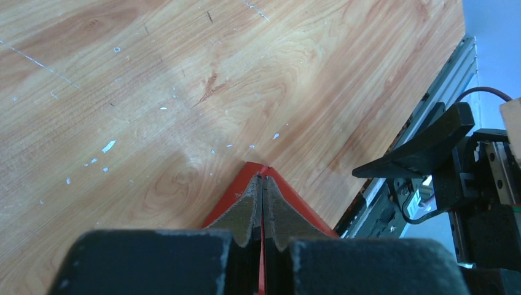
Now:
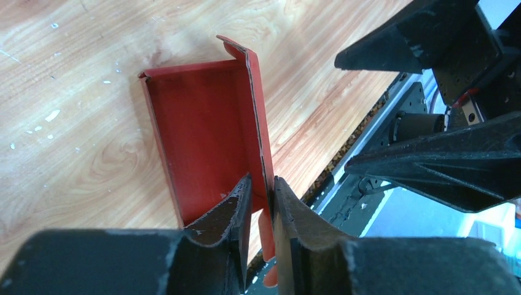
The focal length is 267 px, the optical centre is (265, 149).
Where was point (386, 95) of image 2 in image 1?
[411, 117]
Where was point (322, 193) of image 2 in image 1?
[355, 217]
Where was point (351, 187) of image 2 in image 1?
[381, 210]
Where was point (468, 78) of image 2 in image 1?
moved
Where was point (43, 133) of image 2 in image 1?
[99, 165]
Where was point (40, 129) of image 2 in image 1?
[95, 162]
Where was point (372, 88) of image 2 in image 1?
[402, 108]
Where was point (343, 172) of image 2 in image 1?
[374, 194]
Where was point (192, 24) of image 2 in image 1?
[247, 47]
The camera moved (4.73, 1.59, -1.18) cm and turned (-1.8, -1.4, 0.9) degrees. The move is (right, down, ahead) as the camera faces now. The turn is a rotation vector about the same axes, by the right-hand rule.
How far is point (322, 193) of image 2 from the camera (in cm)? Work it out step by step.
In image 1: (355, 217)
Lens distortion: small
Without the rotation = (355, 217) rotated by (1.8, 1.4, -0.9) degrees = (363, 207)
Parallax in x = 363 - 322 = 41 px
Pixels from centre = 363 - 265 = 98 px
Depth = (focal length * move right - pixels from centre * move ahead) / parallax = (267 * 4.73 - 98 * (-1.18)) / 41 = (1262.91 - (-115.64)) / 41 = 1378.55 / 41 = 33.6 cm
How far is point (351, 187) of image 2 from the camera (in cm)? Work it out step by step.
In image 1: (381, 210)
Lens distortion: small
Without the rotation = (381, 210) rotated by (1.8, 1.4, -0.9) degrees = (389, 200)
Parallax in x = 389 - 351 = 38 px
Pixels from centre = 389 - 265 = 124 px
Depth = (focal length * move right - pixels from centre * move ahead) / parallax = (267 * 4.73 - 124 * (-1.18)) / 38 = (1262.91 - (-146.32)) / 38 = 1409.23 / 38 = 37.1 cm
